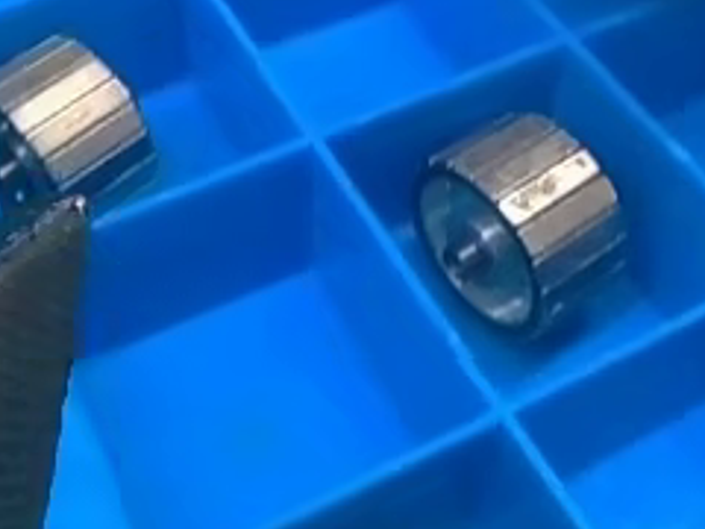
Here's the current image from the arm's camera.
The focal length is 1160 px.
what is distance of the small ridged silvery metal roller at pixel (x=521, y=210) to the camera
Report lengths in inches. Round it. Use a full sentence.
The range from the camera to the small ridged silvery metal roller at pixel (x=521, y=210) is 8 inches.
